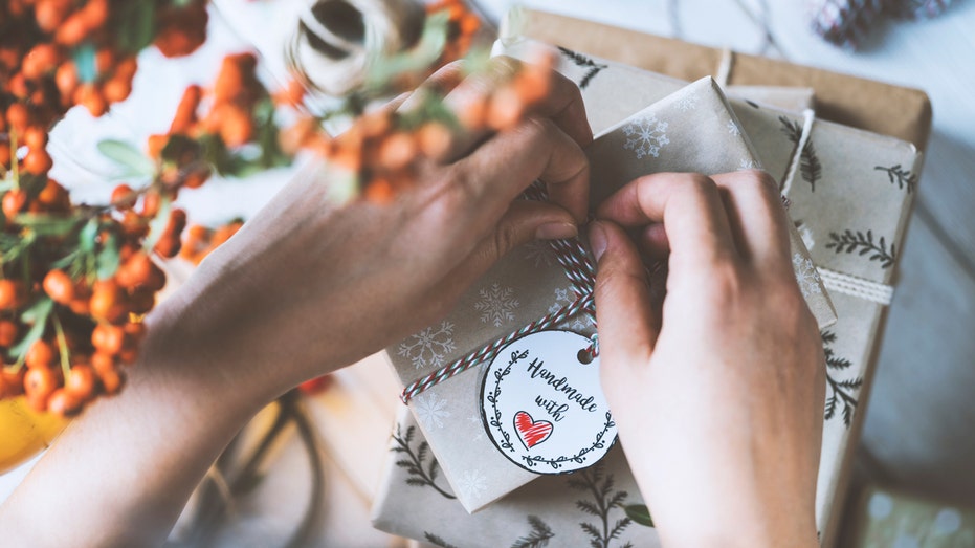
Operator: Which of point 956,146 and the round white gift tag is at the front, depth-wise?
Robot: the round white gift tag
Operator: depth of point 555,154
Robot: 36.1cm
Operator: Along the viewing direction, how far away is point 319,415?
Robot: 53.0cm
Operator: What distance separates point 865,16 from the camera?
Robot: 53.9cm
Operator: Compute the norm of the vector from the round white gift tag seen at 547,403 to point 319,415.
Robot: 16.8cm
